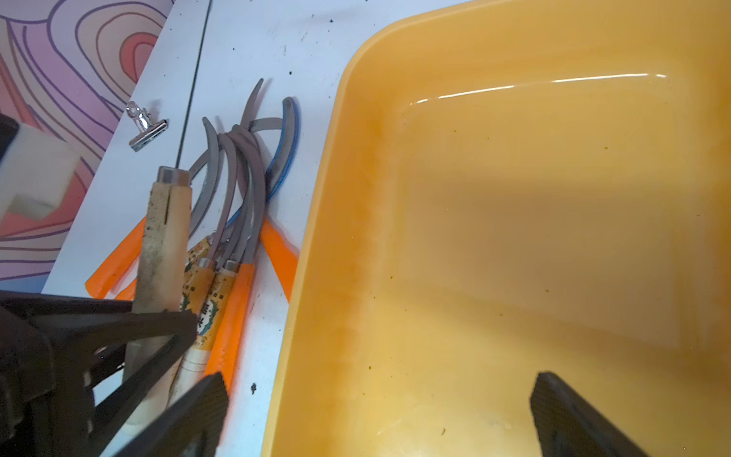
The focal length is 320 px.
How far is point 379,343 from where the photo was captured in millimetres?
249

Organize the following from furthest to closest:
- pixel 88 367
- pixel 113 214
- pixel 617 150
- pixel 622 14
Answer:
pixel 113 214
pixel 617 150
pixel 622 14
pixel 88 367

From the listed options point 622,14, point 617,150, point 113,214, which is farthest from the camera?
point 113,214

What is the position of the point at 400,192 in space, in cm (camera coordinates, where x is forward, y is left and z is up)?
(27.2, -3.0, 2.9)

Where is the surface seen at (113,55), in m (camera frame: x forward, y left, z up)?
(0.538, 0.412, 0.267)

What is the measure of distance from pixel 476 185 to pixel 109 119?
0.604 m

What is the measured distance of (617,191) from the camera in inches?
7.88

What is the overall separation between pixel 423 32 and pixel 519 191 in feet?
0.416

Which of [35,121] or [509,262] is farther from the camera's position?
[35,121]

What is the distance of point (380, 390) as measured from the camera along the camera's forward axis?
0.788 ft

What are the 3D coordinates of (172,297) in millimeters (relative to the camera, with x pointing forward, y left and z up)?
(206, 117, -38)

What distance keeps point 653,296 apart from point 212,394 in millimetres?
227

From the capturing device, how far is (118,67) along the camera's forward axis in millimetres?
545

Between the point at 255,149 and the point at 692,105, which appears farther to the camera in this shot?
the point at 255,149

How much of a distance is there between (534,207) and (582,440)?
0.174m

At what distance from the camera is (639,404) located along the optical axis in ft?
0.572

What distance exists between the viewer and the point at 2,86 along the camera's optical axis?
44.7 centimetres

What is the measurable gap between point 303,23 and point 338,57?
9.0 centimetres

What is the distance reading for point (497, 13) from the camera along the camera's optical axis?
19.6 centimetres

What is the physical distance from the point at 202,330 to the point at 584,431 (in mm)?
307

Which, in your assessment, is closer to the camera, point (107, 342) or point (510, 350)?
point (107, 342)

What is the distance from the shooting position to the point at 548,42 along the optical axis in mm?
209

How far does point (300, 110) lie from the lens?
35.8 centimetres
